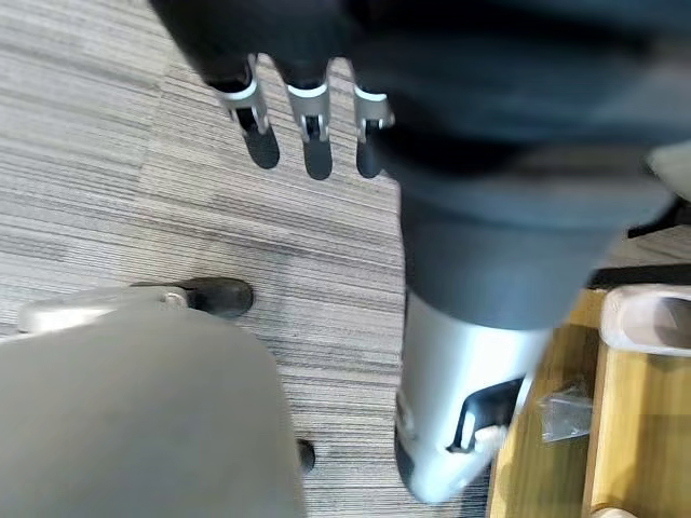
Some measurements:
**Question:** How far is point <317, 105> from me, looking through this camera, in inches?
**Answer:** 5.7 inches.

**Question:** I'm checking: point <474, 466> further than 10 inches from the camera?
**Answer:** No.

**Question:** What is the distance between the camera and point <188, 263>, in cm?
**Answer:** 51.9 centimetres.

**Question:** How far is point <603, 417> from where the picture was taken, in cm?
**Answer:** 45.2 centimetres.

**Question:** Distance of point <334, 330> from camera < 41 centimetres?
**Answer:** No.

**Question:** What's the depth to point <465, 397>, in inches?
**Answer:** 3.8 inches.

